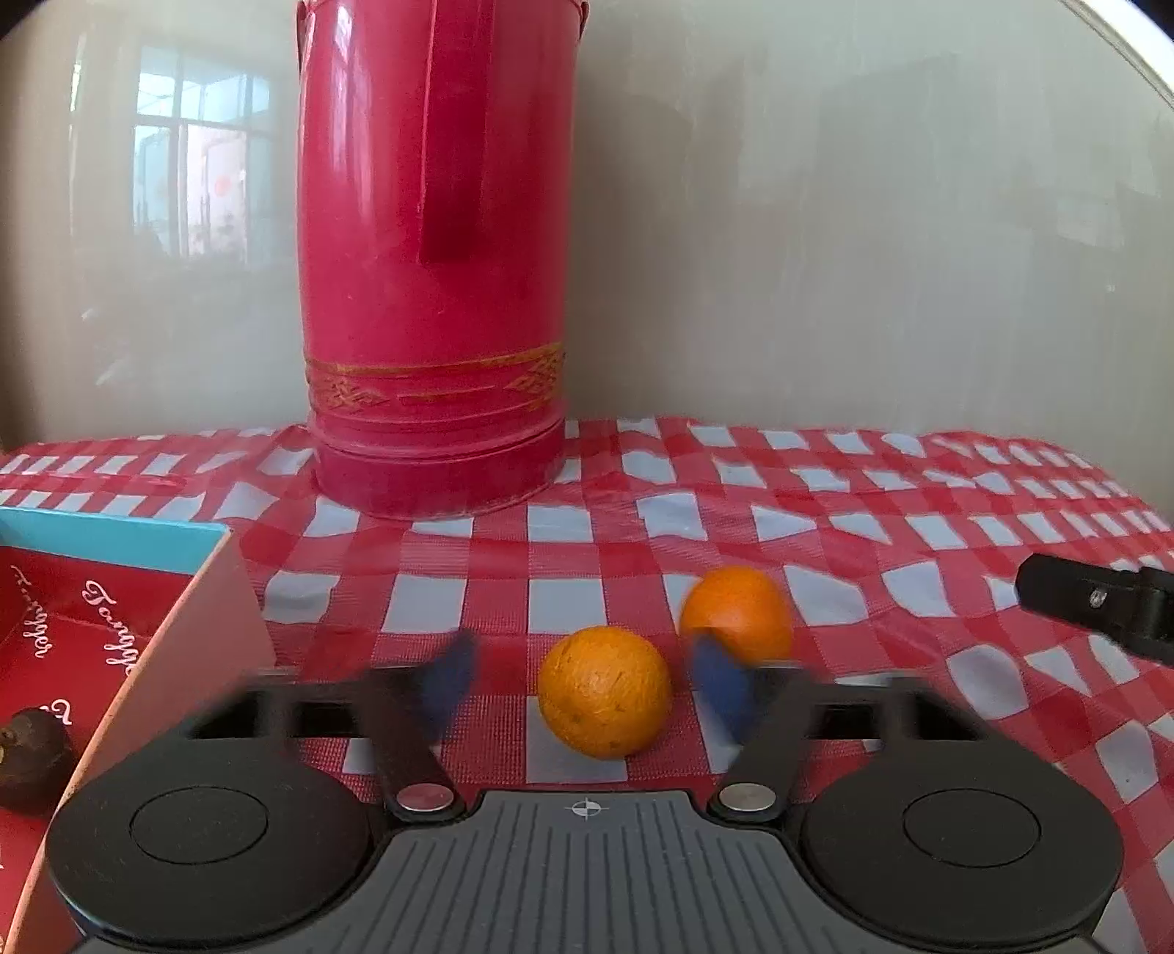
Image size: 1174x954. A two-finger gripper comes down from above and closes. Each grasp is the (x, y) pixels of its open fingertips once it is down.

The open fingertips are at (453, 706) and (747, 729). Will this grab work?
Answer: Yes

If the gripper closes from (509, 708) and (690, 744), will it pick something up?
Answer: Yes

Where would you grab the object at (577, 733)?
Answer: [[460, 685], [748, 731]]

